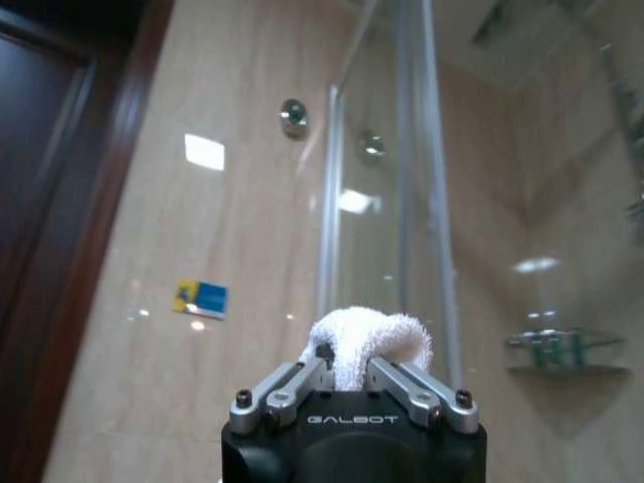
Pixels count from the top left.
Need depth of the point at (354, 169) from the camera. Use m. roughly 0.956 meters
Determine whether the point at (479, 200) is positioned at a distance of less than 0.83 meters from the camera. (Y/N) N
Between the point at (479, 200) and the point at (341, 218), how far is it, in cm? roughly 62.4 centimeters
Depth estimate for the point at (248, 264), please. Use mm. roughly 849 millimeters
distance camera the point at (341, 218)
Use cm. roughly 93.3 centimeters
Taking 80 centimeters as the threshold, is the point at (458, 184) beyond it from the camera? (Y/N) Y
